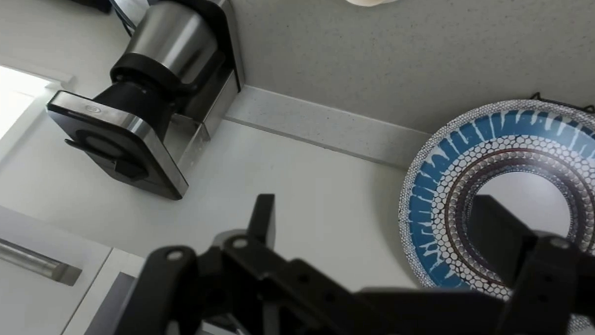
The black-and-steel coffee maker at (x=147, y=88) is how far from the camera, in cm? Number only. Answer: 63
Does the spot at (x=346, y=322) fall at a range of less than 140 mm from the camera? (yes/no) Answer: yes
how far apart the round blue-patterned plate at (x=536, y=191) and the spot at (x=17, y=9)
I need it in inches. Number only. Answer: 55
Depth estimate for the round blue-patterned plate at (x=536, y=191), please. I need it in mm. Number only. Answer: 662
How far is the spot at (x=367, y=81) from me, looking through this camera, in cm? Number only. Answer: 75
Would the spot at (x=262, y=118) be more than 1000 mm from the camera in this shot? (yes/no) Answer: no
